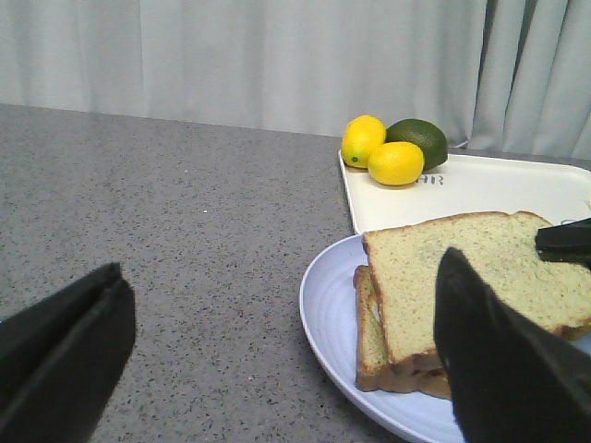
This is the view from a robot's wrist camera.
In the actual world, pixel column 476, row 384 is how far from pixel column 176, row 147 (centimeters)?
59.6 centimeters.
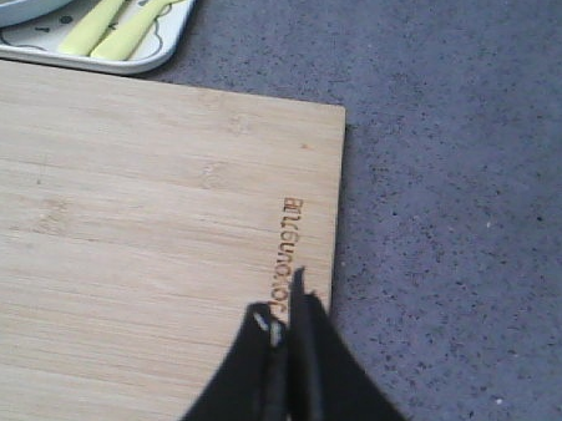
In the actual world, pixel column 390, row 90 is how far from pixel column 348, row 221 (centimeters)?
12.8 centimeters.
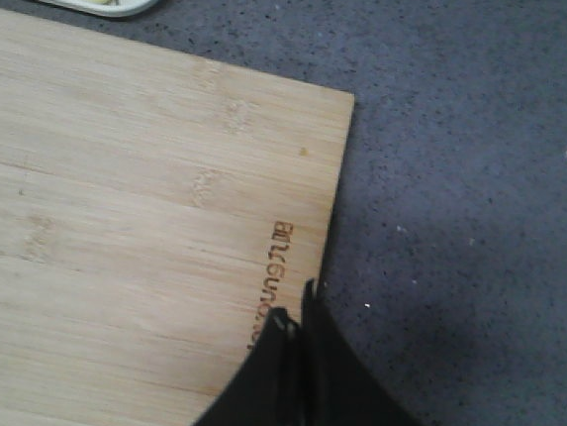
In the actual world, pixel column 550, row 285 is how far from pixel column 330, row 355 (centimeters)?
24.7 centimeters.
